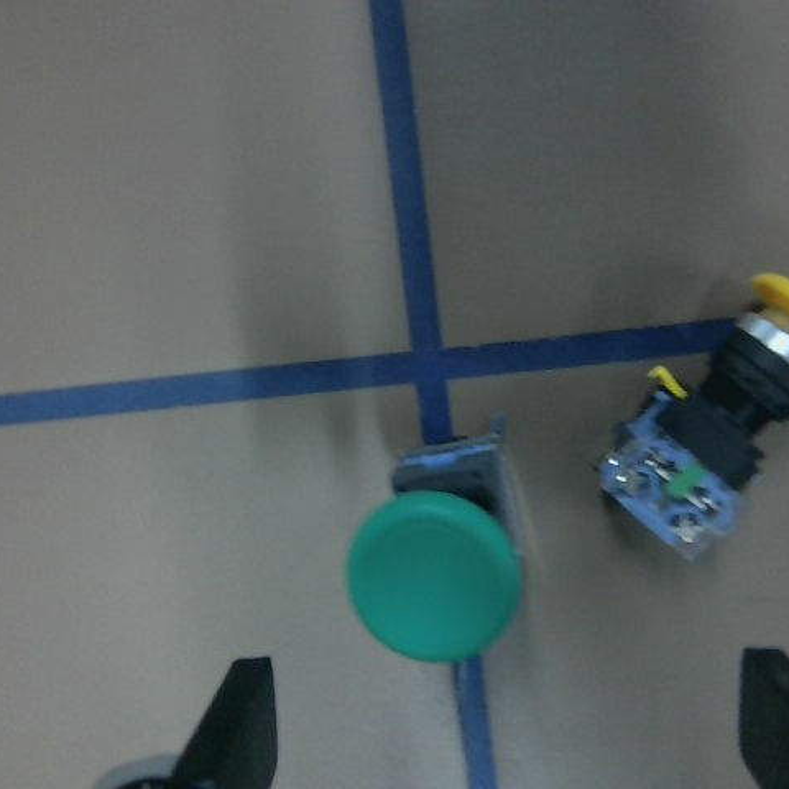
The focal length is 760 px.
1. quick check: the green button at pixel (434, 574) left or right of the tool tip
left
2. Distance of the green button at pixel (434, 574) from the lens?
6.5 in
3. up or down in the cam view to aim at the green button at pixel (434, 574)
up
